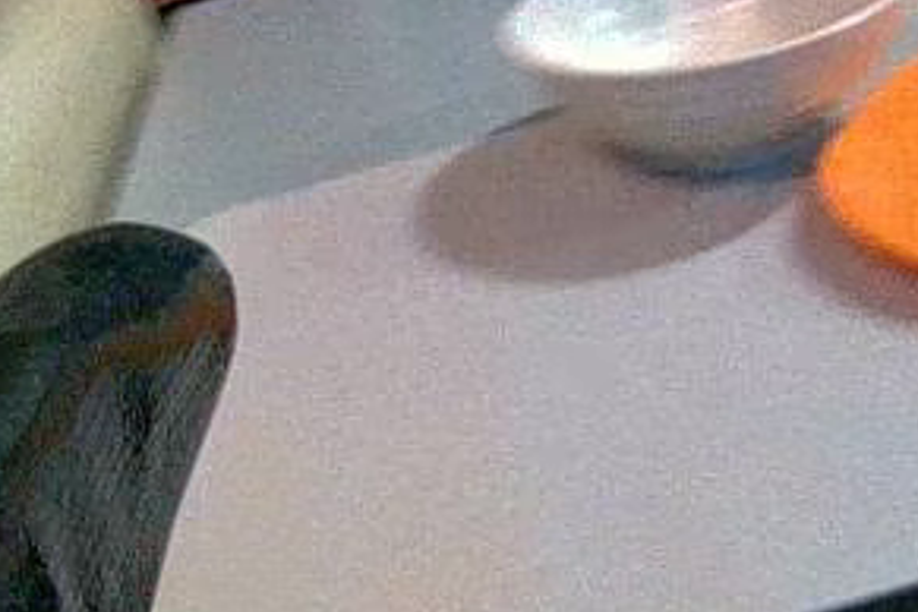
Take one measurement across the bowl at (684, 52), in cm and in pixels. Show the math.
Actual size ≈ 12.4 cm
Edges: (548, 84), (908, 1)
Size in the image = √((908 − 548)² + (84 − 1)²) = 369 px
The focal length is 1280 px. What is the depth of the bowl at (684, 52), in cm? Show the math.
Distance = focal length × actual size / size in the image = 1280 × 12.4 / 369 = 43.0 cm
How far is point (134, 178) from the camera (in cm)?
62.7
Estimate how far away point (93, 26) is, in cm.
80.6
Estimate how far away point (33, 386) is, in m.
0.071
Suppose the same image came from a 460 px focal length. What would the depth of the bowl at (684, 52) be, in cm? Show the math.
Distance = focal length × actual size / size in the image = 460 × 12.4 / 369 = 15.5 cm
